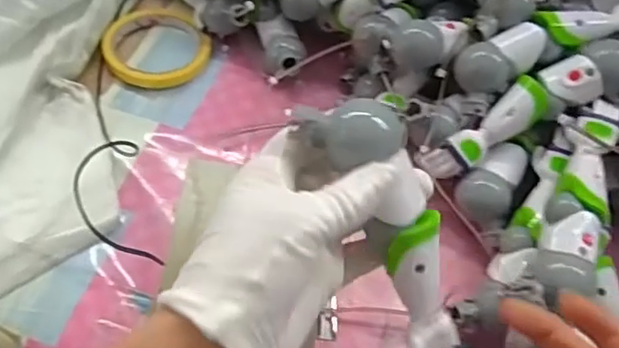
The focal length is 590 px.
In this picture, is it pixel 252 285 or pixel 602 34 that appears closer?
pixel 252 285

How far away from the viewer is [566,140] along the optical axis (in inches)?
16.49

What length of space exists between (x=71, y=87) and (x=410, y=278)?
0.32m

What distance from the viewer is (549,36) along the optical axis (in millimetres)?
422

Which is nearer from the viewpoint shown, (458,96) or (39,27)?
(458,96)

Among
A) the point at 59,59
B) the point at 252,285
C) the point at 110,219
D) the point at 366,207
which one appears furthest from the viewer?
the point at 59,59

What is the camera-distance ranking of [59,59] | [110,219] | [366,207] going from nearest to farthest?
[366,207] → [110,219] → [59,59]

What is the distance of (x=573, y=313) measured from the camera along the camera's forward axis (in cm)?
28.9

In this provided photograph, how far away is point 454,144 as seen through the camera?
41.8 centimetres

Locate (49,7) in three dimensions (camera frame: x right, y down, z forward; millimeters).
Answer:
(-232, -149, 499)

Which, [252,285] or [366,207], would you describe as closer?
[252,285]

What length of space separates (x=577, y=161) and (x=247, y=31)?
0.970ft

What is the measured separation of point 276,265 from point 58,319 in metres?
0.22

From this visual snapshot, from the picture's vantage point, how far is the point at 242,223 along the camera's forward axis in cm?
24.0

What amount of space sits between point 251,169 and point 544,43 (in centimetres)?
25.3

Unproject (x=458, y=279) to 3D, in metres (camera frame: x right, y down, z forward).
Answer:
(0.105, 0.076, 0.438)

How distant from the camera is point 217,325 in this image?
0.715 ft

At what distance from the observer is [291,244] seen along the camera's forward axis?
0.23 m

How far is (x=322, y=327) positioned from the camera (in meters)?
0.39

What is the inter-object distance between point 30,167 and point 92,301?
0.12 metres

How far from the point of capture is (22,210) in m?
0.40

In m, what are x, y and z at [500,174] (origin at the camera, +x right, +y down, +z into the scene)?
(0.134, 0.000, 0.435)

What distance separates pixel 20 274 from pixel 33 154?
0.10 m
